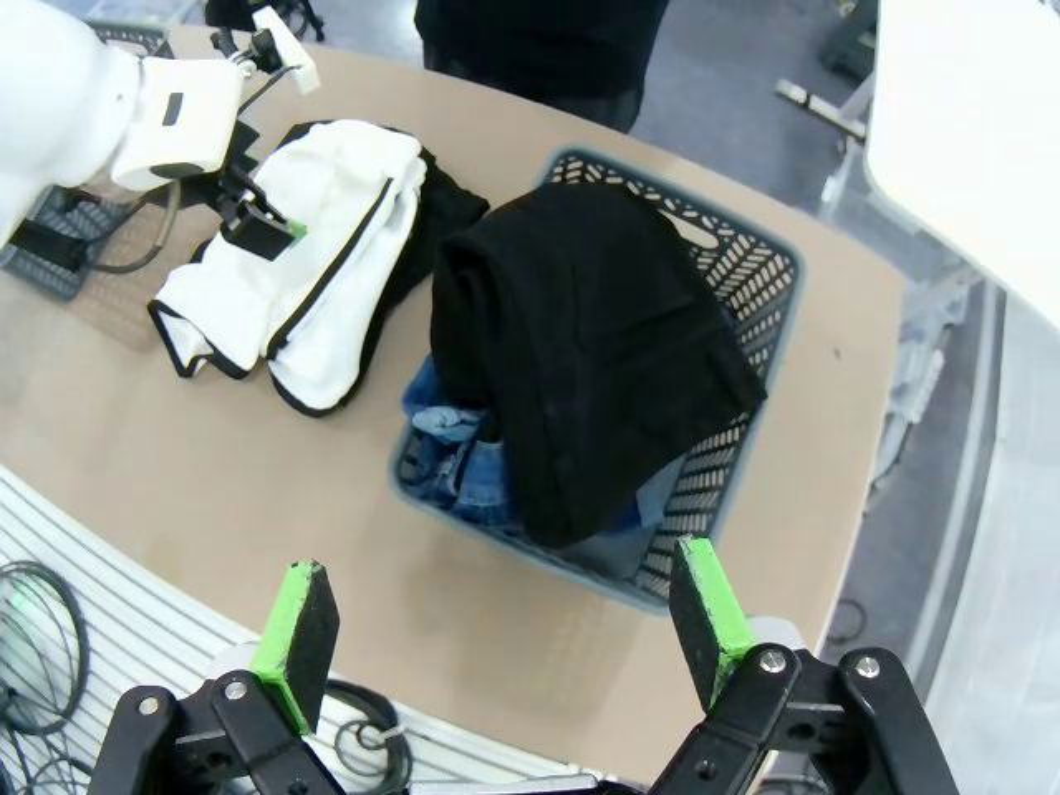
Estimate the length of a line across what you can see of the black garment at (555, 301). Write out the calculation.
Real size: about 19.7 cm
Edges: (500, 208), (654, 470)
Size in the image = sqrt((654 - 500)^2 + (470 - 208)^2) = 304 px
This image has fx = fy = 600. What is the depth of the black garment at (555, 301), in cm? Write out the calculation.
Distance from the camera = focal length * real size / size in the image = 600 * 19.7 / 304 = 38.9 cm
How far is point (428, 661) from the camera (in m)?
0.479
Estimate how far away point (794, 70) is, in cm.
176.5
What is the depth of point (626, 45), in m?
0.641
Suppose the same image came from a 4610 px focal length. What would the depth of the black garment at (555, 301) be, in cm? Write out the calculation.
Distance from the camera = focal length * real size / size in the image = 4610 * 19.7 / 304 = 298.7 cm
